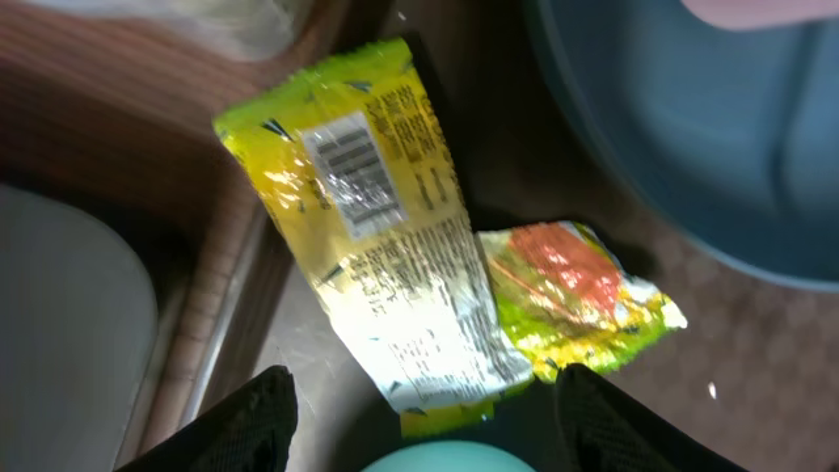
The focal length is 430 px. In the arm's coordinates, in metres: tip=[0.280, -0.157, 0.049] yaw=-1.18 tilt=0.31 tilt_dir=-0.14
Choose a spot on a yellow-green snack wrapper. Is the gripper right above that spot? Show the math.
Yellow-green snack wrapper: at (336, 143)
Spot straight below the gripper: (401, 326)
Error right in the picture ~ -0.018 m
Error up in the picture ~ 0.054 m
Picture right, in the arm's axes = (cos(yaw), sin(yaw)) = (cos(-1.18), sin(-1.18)) = (0.381, -0.925)
Picture up, in the arm's axes = (-sin(yaw), cos(yaw)) = (0.925, 0.381)
Move = error right * picture right + error up * picture up = -0.018 * (0.381, -0.925) + 0.054 * (0.925, 0.381) = (0.043, 0.037) m
New position = tip + move = (0.280, -0.157) + (0.043, 0.037) = (0.323, -0.120) m
Length of the move = sqrt(0.043**2 + 0.037**2) = 0.057 m
Lined up (within 0.02 m)? 0.057 >= 0.02, so no
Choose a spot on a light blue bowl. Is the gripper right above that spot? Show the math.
Light blue bowl: at (698, 102)
Spot straight below the gripper: (401, 326)
Error right in the picture ~ 0.103 m
Error up in the picture ~ 0.070 m
Picture right, in the arm's axes = (cos(yaw), sin(yaw)) = (cos(-1.18), sin(-1.18)) = (0.381, -0.925)
Picture up, in the arm's axes = (-sin(yaw), cos(yaw)) = (0.925, 0.381)
Move = error right * picture right + error up * picture up = 0.103 * (0.381, -0.925) + 0.070 * (0.925, 0.381) = (0.104, -0.069) m
New position = tip + move = (0.280, -0.157) + (0.104, -0.069) = (0.384, -0.226) m
Length of the move = sqrt(0.104**2 + (-0.069)**2) = 0.125 m
Lined up (within 0.02 m)? 0.125 >= 0.02, so no
